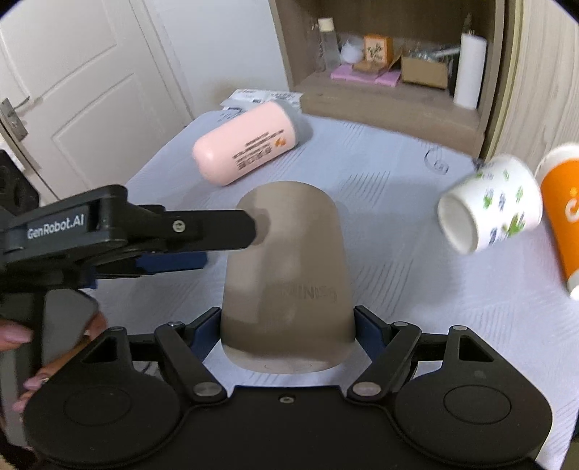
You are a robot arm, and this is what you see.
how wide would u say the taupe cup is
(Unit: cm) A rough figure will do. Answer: 6 centimeters.
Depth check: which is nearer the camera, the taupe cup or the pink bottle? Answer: The taupe cup.
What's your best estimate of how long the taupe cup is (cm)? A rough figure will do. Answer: 10 centimeters.
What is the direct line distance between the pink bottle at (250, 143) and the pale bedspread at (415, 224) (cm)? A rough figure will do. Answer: 17 centimeters.
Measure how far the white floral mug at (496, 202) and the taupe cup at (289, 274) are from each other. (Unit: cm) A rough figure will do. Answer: 16 centimeters.
